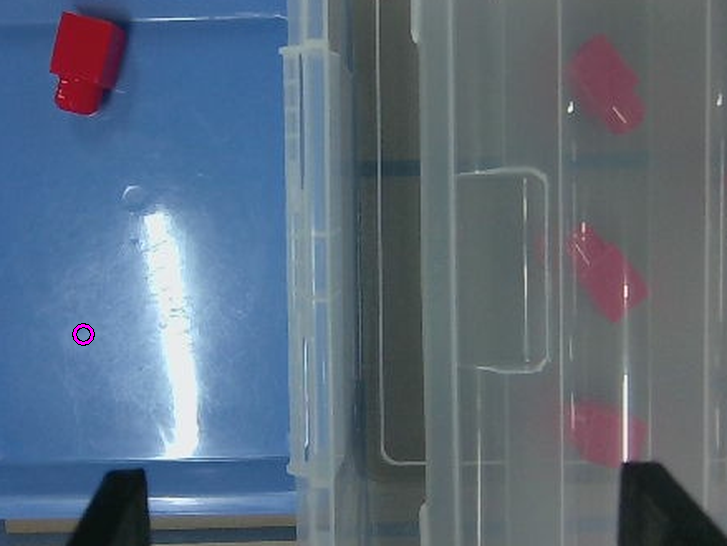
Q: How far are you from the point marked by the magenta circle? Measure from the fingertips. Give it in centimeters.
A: 37.7 centimetres.
